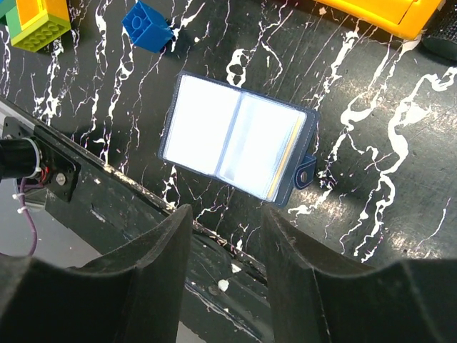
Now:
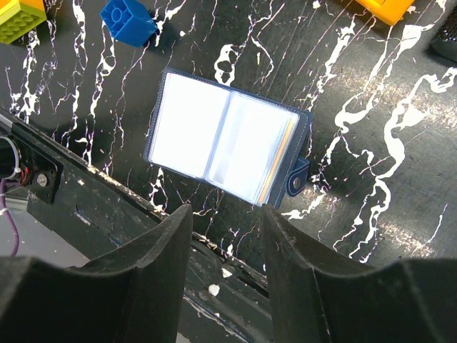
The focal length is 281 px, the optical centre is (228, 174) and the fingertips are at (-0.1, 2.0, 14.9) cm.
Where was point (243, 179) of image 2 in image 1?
[253, 175]
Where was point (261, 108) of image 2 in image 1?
[270, 108]
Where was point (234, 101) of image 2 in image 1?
[245, 101]
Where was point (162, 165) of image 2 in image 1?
[175, 162]
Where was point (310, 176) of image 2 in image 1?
[317, 173]
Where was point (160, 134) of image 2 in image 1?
[174, 134]
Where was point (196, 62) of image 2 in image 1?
[209, 66]
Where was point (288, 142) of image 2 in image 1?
[296, 139]
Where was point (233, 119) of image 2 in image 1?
[243, 118]
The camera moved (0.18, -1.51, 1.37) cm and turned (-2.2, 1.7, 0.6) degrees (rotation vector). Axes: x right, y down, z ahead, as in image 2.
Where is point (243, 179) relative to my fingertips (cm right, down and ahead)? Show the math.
Match in image 1: (253, 175)
Lens distortion: small
Without the rotation = (253, 175) rotated by (2.2, -1.7, -0.6) degrees = (245, 164)
Parallax in y = 164 - 179 = -15 px
Pixels from centre = 164 - 174 = -10 px
Depth = (focal length * move down - pixels from centre * move ahead) / parallax = (281 * (-1.51) - (-10) * 1.37) / (-15) = (-424.31 - (-13.7)) / (-15) = -410.61 / (-15) = 27.4 cm
Right of the camera = (x - centre x) * depth / focal length = (243 - 228) * 27.4 / 281 = 1.5 cm
Down from the camera = (y - centre y) * depth / focal length = (179 - 174) * 27.4 / 281 = 0.5 cm
From the fingertips = (right, down, depth) - fingertips = (1.5, 0.5, 27.4) - (-0.1, 2.0, 14.9) = (1.6, -1.5, 12.5) cm
Would the fingertips close on that exact spot? no
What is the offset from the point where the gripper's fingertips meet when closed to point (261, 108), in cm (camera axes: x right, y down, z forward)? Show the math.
Match in image 1: (270, 108)
Lens distortion: small
Without the rotation = (270, 108) rotated by (2.2, -1.7, -0.6) degrees = (261, 96)
Parallax in y = 96 - 108 = -12 px
Pixels from centre = 96 - 174 = -78 px
Depth = (focal length * move down - pixels from centre * move ahead) / parallax = (281 * (-1.51) - (-78) * 1.37) / (-12) = (-424.31 - (-106.86)) / (-12) = -317.45 / (-12) = 26.5 cm
Right of the camera = (x - centre x) * depth / focal length = (261 - 228) * 26.5 / 281 = 3.1 cm
Down from the camera = (y - centre y) * depth / focal length = (108 - 174) * 26.5 / 281 = -6.2 cm
From the fingertips = (right, down, depth) - fingertips = (3.1, -6.2, 26.5) - (-0.1, 2.0, 14.9) = (3.2, -8.2, 11.6) cm
Would the fingertips close on that exact spot? no
